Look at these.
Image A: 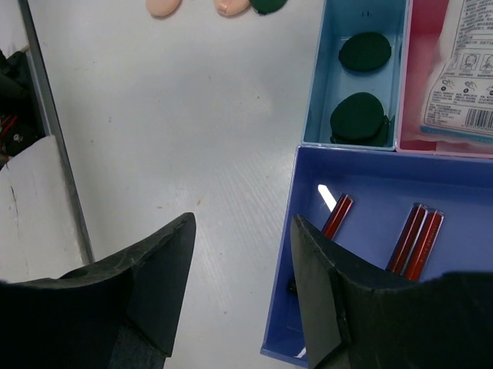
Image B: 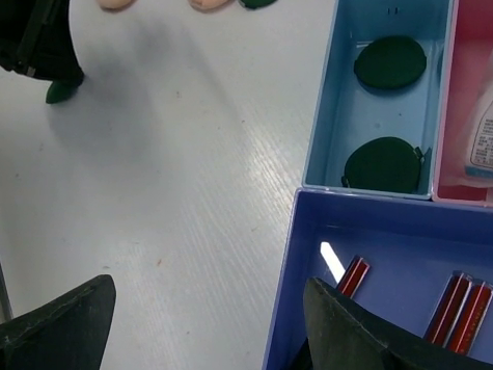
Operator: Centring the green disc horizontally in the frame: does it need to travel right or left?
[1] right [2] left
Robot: [2]
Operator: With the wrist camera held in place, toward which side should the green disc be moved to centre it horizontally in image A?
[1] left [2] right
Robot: [1]
